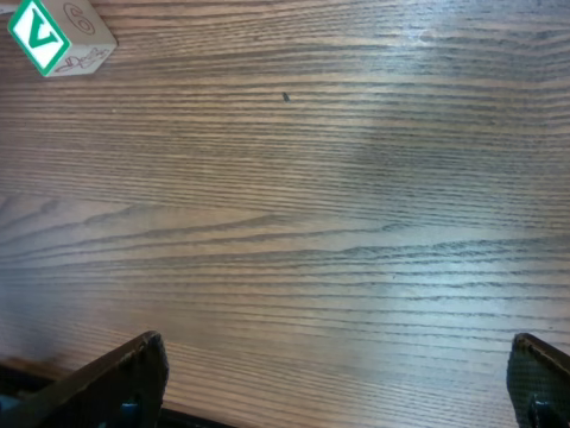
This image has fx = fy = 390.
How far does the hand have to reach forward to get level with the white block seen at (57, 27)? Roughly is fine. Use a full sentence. Along the gripper's pointing direction, the white block seen at (57, 27) lies ahead of the fingertips by 14 centimetres.
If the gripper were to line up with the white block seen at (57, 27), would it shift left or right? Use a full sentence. To line up with the white block seen at (57, 27), the gripper must shift left.
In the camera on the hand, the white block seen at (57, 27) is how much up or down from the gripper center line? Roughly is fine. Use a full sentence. Viewed through the wrist-mounted camera, the white block seen at (57, 27) is displaced vertically from the gripper's boresight by 8 centimetres up.
